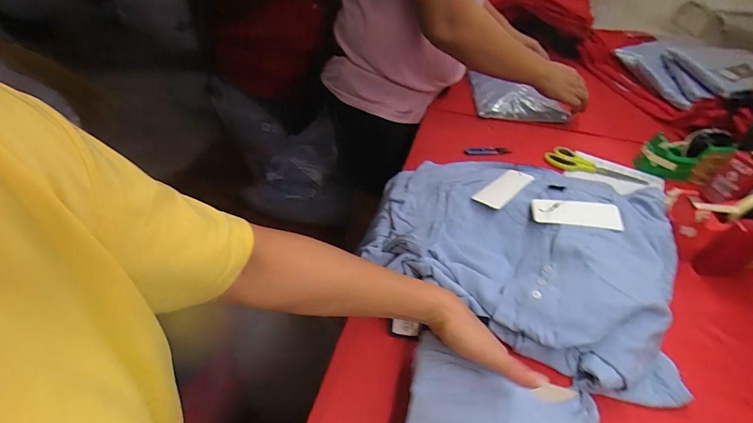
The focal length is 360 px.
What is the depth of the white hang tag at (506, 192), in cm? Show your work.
Opposite edges: (471, 198), (534, 177)
Real size parallel to the image plane ~ 10.8 cm
Size in pixels = sqrt((534 - 471)**2 + (198 - 177)**2) = 66 px
Distance = focal length * real size / size in pixels = 360 * 10.8 / 66 = 58.9 cm
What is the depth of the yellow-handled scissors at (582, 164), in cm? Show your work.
Opposite edges: (556, 147), (648, 184)
Real size parallel to the image plane ~ 19.9 cm
Size in pixels = sqrt((648 - 556)**2 + (184 - 147)**2) = 99 px
Distance = focal length * real size / size in pixels = 360 * 19.9 / 99 = 72.4 cm
